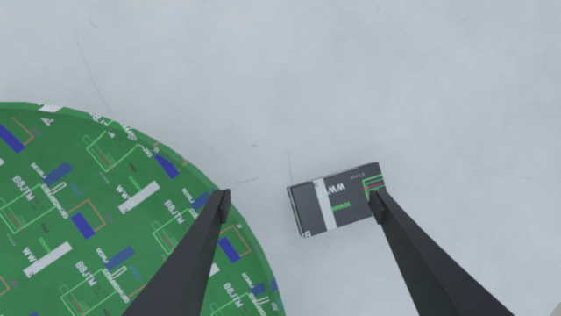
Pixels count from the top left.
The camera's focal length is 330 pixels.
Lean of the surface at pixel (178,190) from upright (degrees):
60°
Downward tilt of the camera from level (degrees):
81°
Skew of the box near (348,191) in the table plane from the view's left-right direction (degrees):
16°
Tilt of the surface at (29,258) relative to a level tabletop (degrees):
0°
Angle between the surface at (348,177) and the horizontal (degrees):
1°
